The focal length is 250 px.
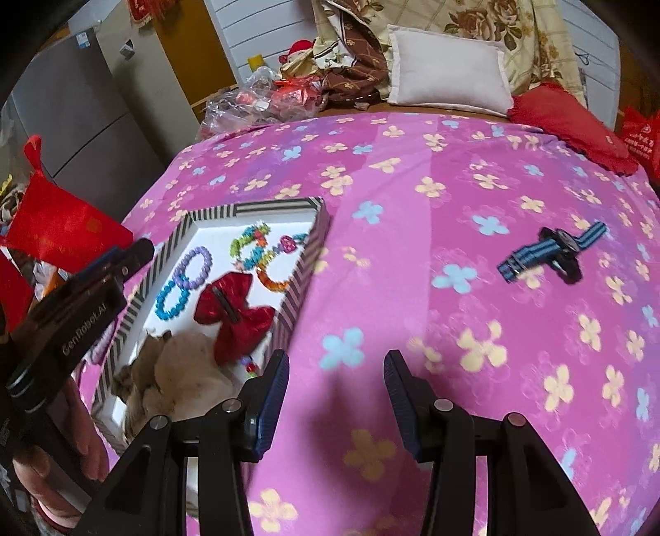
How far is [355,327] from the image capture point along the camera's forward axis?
21.7 cm

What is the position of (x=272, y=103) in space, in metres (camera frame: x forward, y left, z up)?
(0.659, 0.201, 0.633)

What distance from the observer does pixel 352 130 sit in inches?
17.92

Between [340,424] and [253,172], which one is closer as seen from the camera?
[340,424]

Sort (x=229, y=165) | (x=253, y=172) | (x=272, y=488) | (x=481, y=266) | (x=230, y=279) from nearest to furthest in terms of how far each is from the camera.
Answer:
1. (x=272, y=488)
2. (x=481, y=266)
3. (x=230, y=279)
4. (x=253, y=172)
5. (x=229, y=165)

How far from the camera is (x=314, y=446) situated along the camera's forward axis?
0.169 meters

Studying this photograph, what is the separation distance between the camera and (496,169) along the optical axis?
0.303m

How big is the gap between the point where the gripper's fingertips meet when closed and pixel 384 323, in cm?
9.6

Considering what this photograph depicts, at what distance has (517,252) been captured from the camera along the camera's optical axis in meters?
0.199

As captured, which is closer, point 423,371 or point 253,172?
point 423,371

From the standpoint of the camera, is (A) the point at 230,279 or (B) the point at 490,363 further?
(A) the point at 230,279

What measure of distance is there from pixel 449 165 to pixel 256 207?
0.283 metres

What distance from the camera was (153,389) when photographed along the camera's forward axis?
19.1 centimetres

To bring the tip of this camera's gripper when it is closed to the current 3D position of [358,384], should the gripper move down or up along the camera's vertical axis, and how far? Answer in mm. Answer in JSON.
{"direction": "down", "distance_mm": 36}

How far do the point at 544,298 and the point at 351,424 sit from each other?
0.707 feet

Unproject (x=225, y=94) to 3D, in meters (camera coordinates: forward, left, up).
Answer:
(0.622, 0.371, 0.685)

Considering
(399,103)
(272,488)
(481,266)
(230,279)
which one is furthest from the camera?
(399,103)

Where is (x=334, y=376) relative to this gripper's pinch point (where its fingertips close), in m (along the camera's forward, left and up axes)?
(0.068, 0.000, -0.031)

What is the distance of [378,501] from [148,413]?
215mm

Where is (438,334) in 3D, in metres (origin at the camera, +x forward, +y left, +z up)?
(0.197, -0.088, -0.035)

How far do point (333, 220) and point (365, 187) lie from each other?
72 millimetres

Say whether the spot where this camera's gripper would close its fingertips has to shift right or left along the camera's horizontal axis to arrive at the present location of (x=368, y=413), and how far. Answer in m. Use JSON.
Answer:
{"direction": "right", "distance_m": 0.026}

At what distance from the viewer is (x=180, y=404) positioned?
16.2 cm

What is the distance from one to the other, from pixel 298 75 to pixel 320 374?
3.276ft

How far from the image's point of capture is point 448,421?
0.215 feet

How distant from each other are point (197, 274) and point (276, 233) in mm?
118

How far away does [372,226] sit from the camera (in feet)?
0.916
